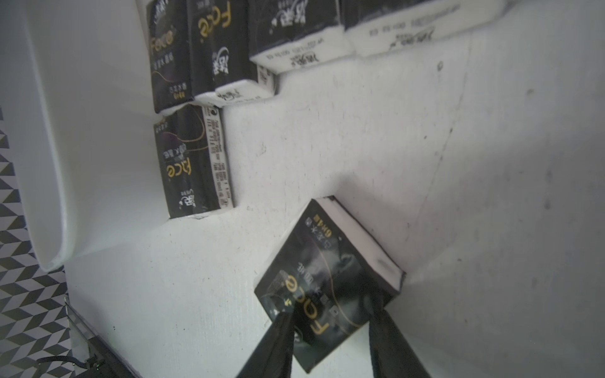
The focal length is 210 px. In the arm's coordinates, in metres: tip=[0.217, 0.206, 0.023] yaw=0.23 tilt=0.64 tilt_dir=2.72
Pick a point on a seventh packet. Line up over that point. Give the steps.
Seventh packet: pixel (327, 262)
Going straight down, the gripper lands at: (323, 317)
Gap right in the picture ≈ 0.007 m
Gap up in the picture ≈ 0.028 m
Picture right, in the arm's axes = (cos(yaw), sin(yaw)) = (cos(0.23), sin(0.23)) = (0.974, 0.228)
Picture up, in the arm's axes = (-sin(yaw), cos(yaw)) = (-0.228, 0.974)
Move = gap right × picture right + gap up × picture up = 0.007 × (0.974, 0.228) + 0.028 × (-0.228, 0.974) = (0.000, 0.029) m
Goal = tip + move = (0.217, 0.206) + (0.000, 0.029) = (0.217, 0.235) m
Distance to move = √(0.000² + 0.029²) = 0.029 m
Lined up before moving (within 0.02 m)? 0.029 ≥ 0.02, so no
